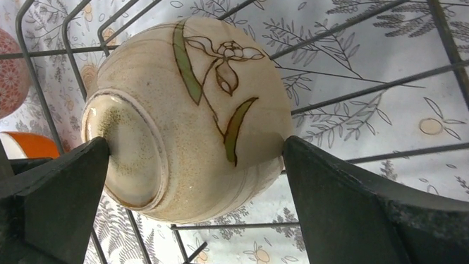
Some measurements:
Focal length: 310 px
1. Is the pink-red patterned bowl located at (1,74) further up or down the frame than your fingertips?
up
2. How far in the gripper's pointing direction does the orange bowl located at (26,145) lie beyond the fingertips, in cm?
8.5 cm
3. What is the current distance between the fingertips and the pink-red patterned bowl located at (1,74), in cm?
25.2 cm
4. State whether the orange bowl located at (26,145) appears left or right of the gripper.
left
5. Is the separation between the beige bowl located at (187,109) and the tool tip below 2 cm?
nope
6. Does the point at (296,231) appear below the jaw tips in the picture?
yep
